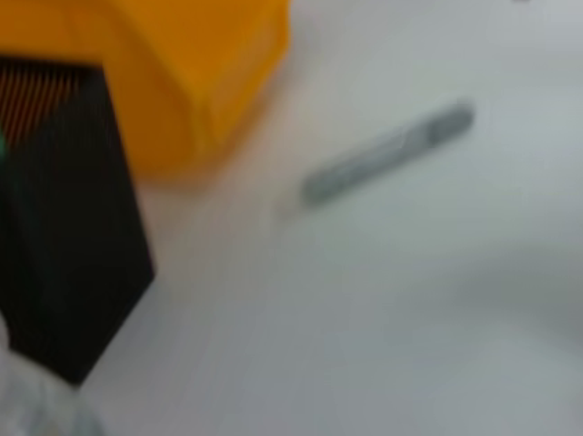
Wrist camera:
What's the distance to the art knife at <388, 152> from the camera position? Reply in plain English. Measured from the camera, the art knife at <388, 152> is 427 millimeters away.
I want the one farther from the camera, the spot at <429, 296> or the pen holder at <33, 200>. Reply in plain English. Out of the spot at <429, 296> and the pen holder at <33, 200>, the one further from the camera is the spot at <429, 296>.
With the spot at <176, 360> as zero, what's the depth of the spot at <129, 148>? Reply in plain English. The depth gap between the spot at <176, 360> and the farther spot at <129, 148> is 86 millimeters.
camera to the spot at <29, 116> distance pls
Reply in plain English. Along the camera's viewing axis, the spot at <29, 116> is 341 millimeters out.
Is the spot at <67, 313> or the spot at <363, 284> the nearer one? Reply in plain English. Between the spot at <67, 313> and the spot at <363, 284>, the one that comes first in depth is the spot at <67, 313>.
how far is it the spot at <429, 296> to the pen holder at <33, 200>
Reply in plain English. Going straight from the spot at <429, 296> to the pen holder at <33, 200> covers 166 millimeters.
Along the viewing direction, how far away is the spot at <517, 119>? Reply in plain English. The spot at <517, 119> appears at a camera distance of 463 millimeters.
